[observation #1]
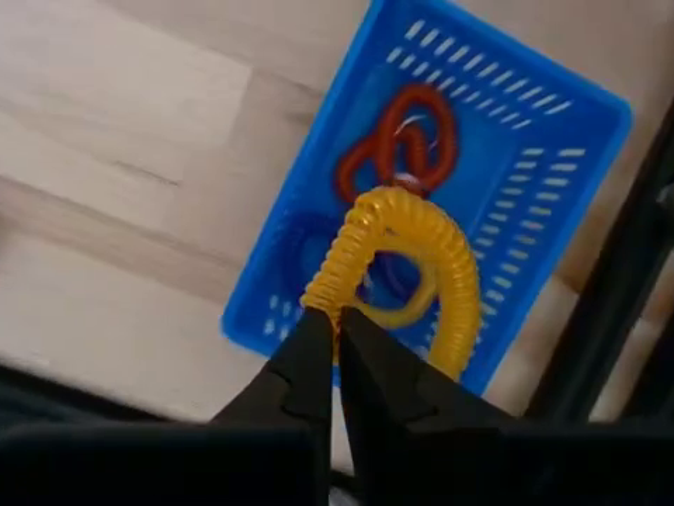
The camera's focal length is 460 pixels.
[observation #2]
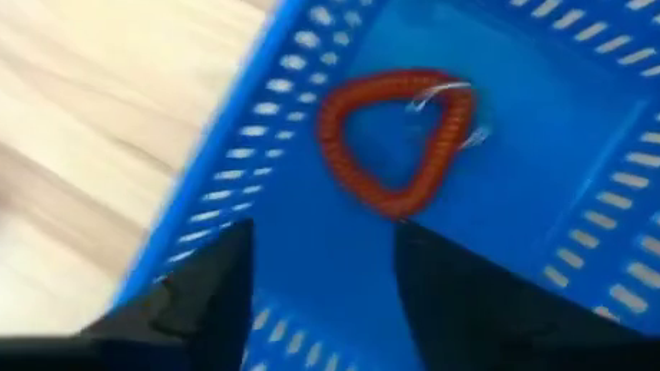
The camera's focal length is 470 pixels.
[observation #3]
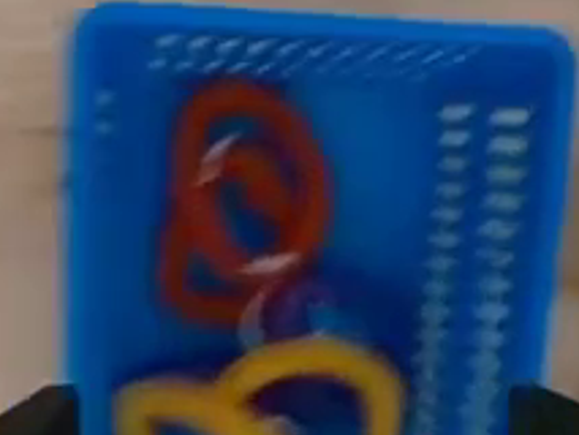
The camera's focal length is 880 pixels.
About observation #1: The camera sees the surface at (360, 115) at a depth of 229 mm.
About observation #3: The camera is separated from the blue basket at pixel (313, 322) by 246 mm.
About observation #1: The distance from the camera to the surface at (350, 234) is 115 mm.
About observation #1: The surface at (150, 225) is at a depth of 228 mm.
